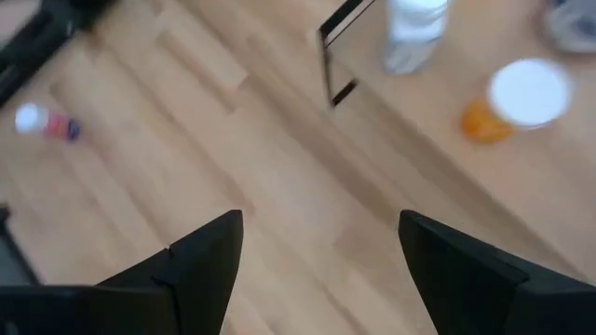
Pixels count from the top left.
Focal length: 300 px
Question: Is it untrue that the white cap located at 531,91 is not right of the white bottle located at 416,15?
A. yes B. no
Answer: A. yes

Question: Sweeping your eyes left to right across the picture, which one do you see second, the white bottle located at 416,15 or the white cap located at 531,91?
A. the white bottle B. the white cap
Answer: B. the white cap

